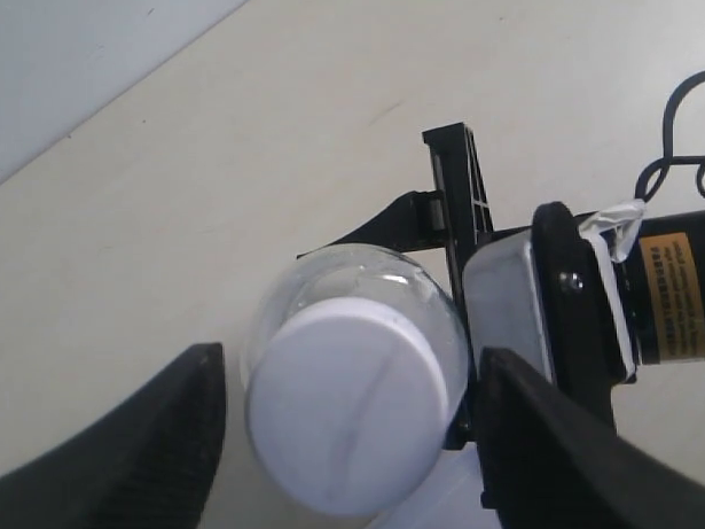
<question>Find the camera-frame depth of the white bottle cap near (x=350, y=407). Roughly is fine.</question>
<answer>Its depth is about 4 inches.</answer>
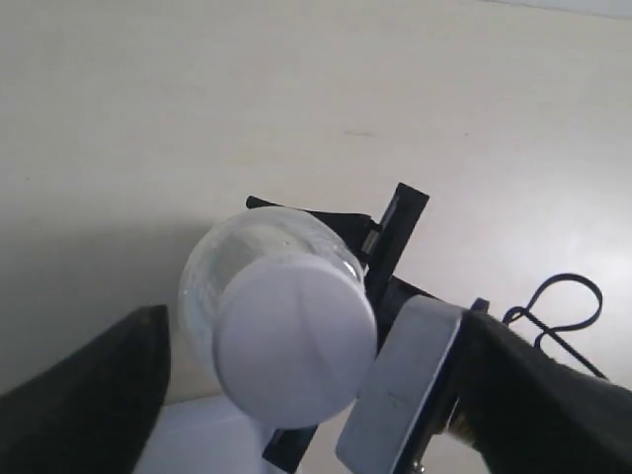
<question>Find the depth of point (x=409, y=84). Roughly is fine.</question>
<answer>Its depth is about 17 inches.</answer>
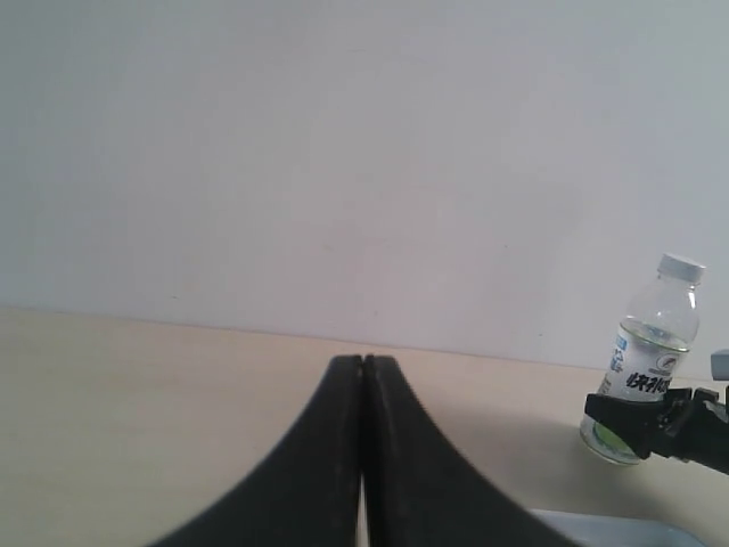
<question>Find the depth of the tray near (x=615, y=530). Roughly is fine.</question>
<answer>Its depth is about 18 inches.</answer>
